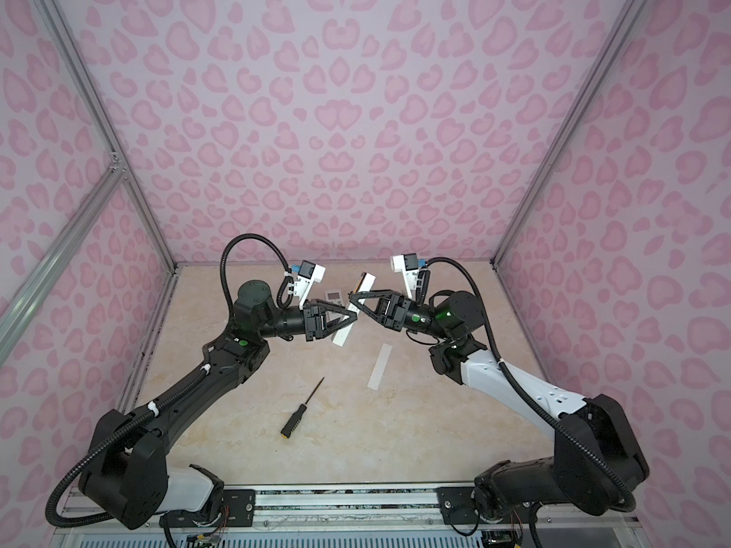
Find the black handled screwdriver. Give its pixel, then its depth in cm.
(294, 421), 85.4 cm
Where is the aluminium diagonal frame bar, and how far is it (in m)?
(82, 218), 0.775 m
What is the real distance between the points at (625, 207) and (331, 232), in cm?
75.7
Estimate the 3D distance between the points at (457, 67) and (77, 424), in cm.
122.9
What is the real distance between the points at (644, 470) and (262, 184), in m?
0.997
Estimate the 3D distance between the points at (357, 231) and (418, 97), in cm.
43.4
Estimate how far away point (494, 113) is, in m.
0.884
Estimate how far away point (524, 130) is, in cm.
91.5
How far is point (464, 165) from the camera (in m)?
0.992
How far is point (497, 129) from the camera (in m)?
0.915
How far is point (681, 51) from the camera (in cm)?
64.2
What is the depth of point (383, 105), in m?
0.873
